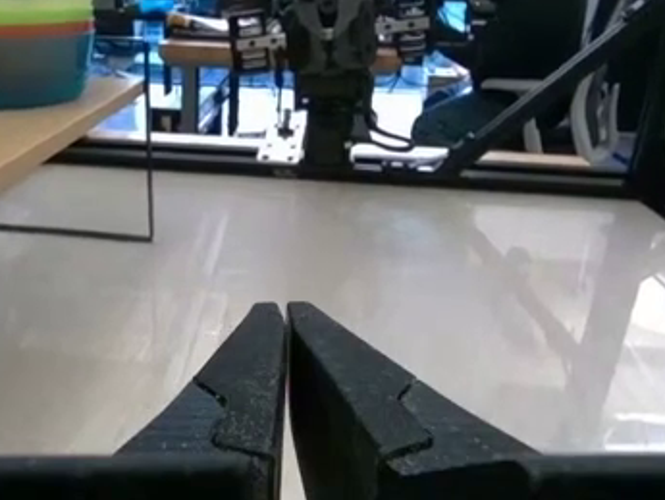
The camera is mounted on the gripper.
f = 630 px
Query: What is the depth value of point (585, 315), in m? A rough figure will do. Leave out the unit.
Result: 0.54
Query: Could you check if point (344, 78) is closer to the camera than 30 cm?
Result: no
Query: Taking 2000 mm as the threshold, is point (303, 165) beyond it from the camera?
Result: no
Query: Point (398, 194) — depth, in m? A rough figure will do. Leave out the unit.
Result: 0.77
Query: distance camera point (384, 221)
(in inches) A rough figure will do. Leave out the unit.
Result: 27
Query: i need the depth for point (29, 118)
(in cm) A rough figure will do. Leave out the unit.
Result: 37
